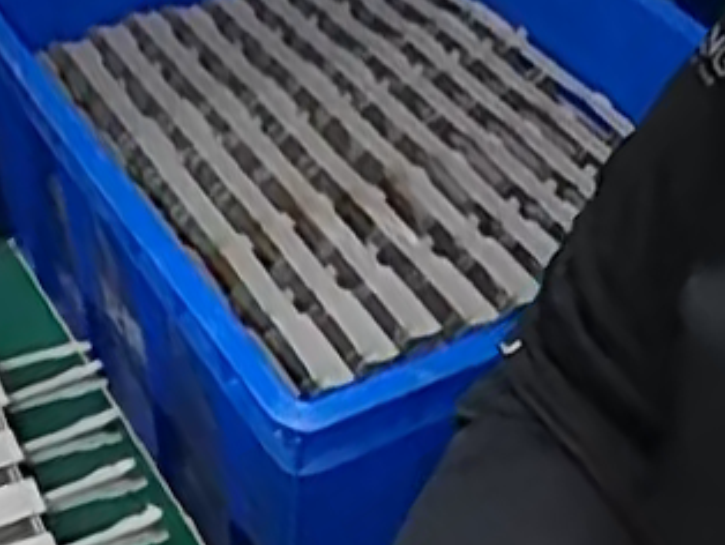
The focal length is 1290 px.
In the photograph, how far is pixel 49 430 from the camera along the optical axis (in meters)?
0.61

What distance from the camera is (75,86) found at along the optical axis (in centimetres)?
94.6

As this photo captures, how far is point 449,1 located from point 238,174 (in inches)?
10.37

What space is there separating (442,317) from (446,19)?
317mm

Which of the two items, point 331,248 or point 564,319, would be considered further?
point 331,248

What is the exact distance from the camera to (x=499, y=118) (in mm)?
959

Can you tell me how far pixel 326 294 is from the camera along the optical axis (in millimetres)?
809

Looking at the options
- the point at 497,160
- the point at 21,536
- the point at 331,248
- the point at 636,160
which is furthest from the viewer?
the point at 497,160

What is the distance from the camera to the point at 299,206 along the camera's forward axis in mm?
880

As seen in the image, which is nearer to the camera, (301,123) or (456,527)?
(456,527)

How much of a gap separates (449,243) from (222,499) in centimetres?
22.4

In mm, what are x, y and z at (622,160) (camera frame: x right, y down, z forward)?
(76, -33, 398)

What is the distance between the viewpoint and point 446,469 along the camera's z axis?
1.362 feet

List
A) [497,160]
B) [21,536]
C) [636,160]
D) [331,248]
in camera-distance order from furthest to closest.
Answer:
[497,160], [331,248], [21,536], [636,160]

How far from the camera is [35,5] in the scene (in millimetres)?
949

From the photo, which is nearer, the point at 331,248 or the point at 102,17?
the point at 331,248

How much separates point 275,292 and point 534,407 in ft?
1.36

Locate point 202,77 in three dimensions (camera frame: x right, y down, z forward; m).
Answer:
(-0.124, -0.150, 1.001)

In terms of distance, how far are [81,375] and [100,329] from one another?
27.4cm

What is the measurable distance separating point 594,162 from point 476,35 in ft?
0.52

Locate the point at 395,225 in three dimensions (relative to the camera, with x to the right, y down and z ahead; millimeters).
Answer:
(21, -31, 868)

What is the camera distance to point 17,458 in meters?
0.57

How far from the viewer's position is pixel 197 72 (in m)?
1.00
